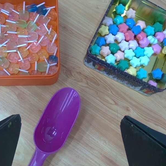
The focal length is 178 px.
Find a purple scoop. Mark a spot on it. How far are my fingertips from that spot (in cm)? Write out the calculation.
Where the fingertips would meet: pixel (69, 118), depth: about 14.9 cm
Purple scoop: pixel (55, 119), depth: about 32.7 cm
Forward = object depth - fingertip depth = 32.7 - 14.9 = 17.8 cm
Right of the fingertips: about -2.6 cm
Down from the fingertips: about 2.2 cm
Total distance = sqrt(forward^2 + right^2 + down^2) = sqrt(17.8^2 + (-2.6)^2 + 2.2^2) = 18.1 cm
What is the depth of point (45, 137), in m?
0.330
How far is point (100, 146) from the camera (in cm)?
35.8
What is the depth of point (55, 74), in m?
0.317
